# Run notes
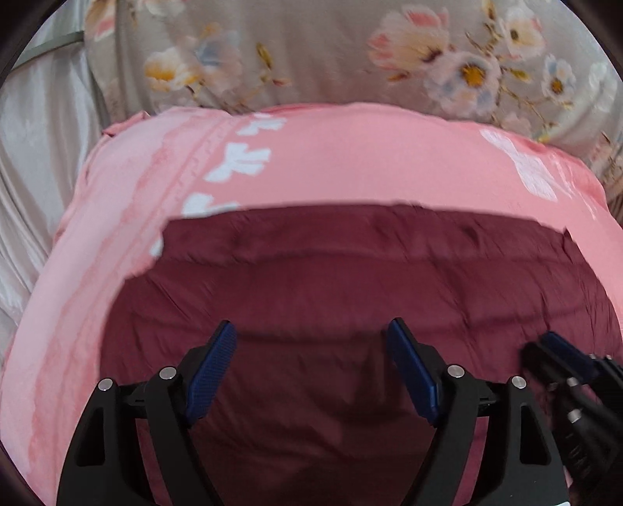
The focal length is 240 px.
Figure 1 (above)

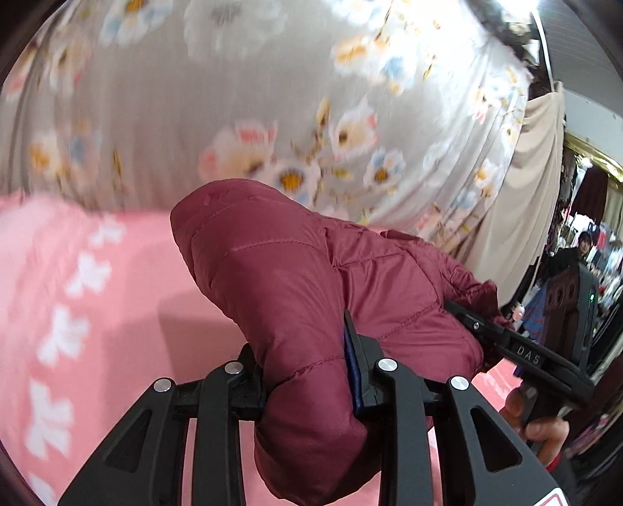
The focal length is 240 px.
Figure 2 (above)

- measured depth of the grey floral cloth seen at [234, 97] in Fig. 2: 15.8 inches
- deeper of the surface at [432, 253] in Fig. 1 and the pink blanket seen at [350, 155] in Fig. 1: The pink blanket seen at [350, 155] in Fig. 1
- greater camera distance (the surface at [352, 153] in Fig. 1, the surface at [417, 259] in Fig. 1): The surface at [352, 153] in Fig. 1
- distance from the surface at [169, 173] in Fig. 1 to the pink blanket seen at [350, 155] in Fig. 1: 11.8 inches
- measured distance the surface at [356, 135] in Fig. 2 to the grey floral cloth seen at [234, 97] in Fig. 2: 13.6 inches
